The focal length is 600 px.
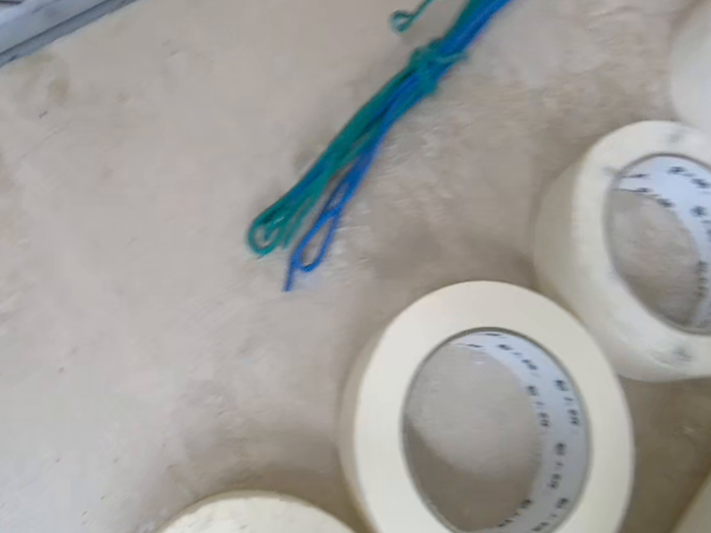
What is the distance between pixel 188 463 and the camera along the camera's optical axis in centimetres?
24.4

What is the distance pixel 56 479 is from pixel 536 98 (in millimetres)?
289

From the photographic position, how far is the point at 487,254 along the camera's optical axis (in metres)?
0.30

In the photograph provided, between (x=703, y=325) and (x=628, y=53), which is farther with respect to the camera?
(x=628, y=53)

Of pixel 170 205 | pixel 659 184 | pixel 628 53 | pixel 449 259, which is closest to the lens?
pixel 170 205

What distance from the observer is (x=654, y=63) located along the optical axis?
0.36 m

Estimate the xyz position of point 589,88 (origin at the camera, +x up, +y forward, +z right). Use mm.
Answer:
(90, 341, 127)

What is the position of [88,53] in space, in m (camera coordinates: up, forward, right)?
(0.094, 0.281, -0.127)

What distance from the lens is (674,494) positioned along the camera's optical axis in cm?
28.9

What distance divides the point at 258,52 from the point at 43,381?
17.6 cm

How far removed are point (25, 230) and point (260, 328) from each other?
0.11 m

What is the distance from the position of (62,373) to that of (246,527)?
0.10 m

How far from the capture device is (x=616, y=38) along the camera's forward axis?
0.35 m

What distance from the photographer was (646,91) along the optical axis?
0.35m

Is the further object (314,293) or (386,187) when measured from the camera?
(386,187)

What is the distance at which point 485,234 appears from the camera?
0.992 ft

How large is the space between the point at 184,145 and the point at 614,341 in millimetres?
211

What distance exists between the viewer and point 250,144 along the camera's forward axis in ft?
0.94

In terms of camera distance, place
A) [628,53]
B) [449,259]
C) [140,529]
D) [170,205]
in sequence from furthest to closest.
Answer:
[628,53] > [449,259] > [170,205] > [140,529]

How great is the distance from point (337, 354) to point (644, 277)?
165 millimetres

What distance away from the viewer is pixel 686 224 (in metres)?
0.33

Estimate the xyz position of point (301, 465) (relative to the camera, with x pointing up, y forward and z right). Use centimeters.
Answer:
(-8.0, 25.4, -2.4)

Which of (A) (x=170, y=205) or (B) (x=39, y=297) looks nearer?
(B) (x=39, y=297)
